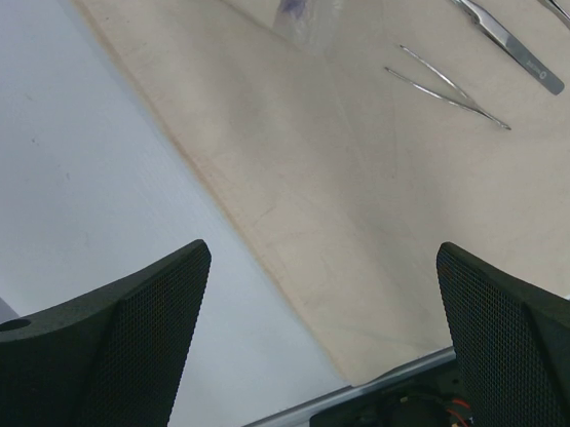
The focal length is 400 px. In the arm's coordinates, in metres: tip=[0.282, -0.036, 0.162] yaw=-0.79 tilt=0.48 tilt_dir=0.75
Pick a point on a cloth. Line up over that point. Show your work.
Cloth: pixel (344, 172)
Going straight down, the gripper lands at: (320, 146)
Error right in the picture ≈ 0.018 m
Error up in the picture ≈ -0.020 m
Picture right, in the arm's axes = (cos(yaw), sin(yaw)) = (cos(-0.79), sin(-0.79)) = (0.704, -0.710)
Picture up, in the arm's axes = (-sin(yaw), cos(yaw)) = (0.710, 0.704)
Move = error right · picture right + error up · picture up = 0.018 · (0.704, -0.710) + (-0.020) · (0.710, 0.704) = (-0.002, -0.027) m
New position = tip + move = (0.282, -0.036) + (-0.002, -0.027) = (0.280, -0.063) m
Distance to move = √((-0.002)² + (-0.027)²) = 0.027 m
Already lined up (within 0.02 m)? 0.027 ≥ 0.02, so no
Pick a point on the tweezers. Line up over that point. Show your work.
Tweezers: pixel (472, 106)
Going straight down, the gripper lands at: (320, 146)
Error right in the picture ≈ 0.107 m
Error up in the picture ≈ 0.028 m
Picture right, in the arm's axes = (cos(yaw), sin(yaw)) = (cos(-0.79), sin(-0.79)) = (0.704, -0.710)
Picture up, in the arm's axes = (-sin(yaw), cos(yaw)) = (0.710, 0.704)
Move = error right · picture right + error up · picture up = 0.107 · (0.704, -0.710) + 0.028 · (0.710, 0.704) = (0.095, -0.056) m
New position = tip + move = (0.282, -0.036) + (0.095, -0.056) = (0.377, -0.092) m
Distance to move = √(0.095² + (-0.056)²) = 0.110 m
Already lined up (within 0.02 m)? 0.110 ≥ 0.02, so no
